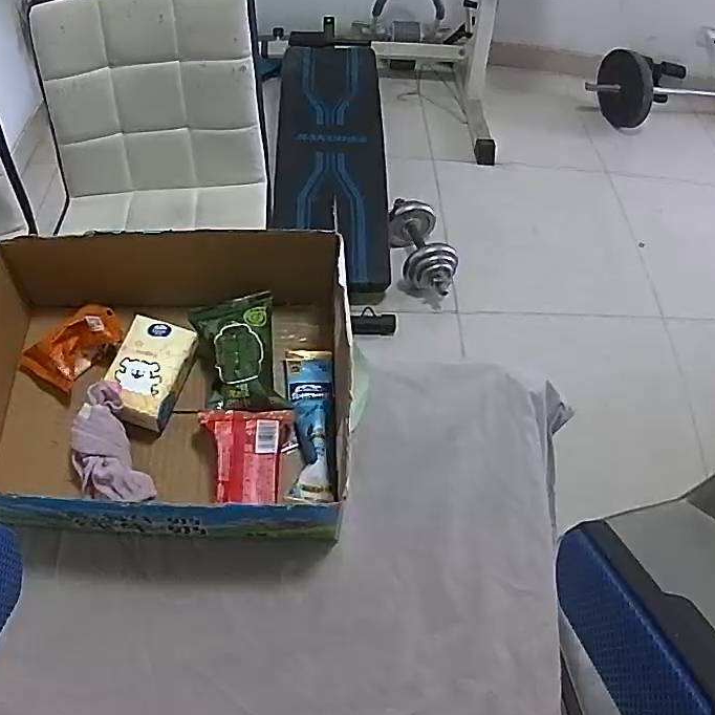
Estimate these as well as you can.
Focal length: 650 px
1. Estimate the box's real width, not how big it looks in the image. I need it in centimeters.
6.8 centimetres
2. How long would a straight line from the cloth located at column 109, row 446 to the box located at column 146, row 377 be? I need it in centimeters.
6.9 centimetres
3. What's the span of the box along its longest direction? I need it in centimeters.
9.8 centimetres
